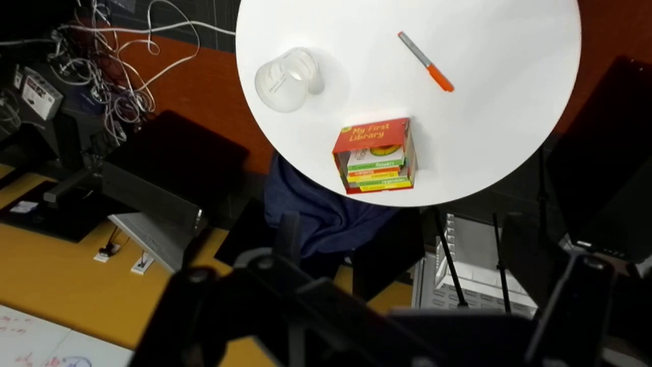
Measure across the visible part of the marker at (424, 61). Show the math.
Actual size ≈ 13.9 cm
Edges: (398, 33), (451, 91)
Apparent size = √((451 − 398)² + (91 − 33)²) = 79 px
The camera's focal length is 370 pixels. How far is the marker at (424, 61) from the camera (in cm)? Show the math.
Depth = focal length × actual size / apparent size = 370 × 13.9 / 79 = 65.1 cm
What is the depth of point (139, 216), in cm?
176.2
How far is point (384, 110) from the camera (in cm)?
72.7
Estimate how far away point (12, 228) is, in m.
1.987
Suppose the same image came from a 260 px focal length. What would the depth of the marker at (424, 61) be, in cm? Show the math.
Depth = focal length × actual size / apparent size = 260 × 13.9 / 79 = 45.7 cm
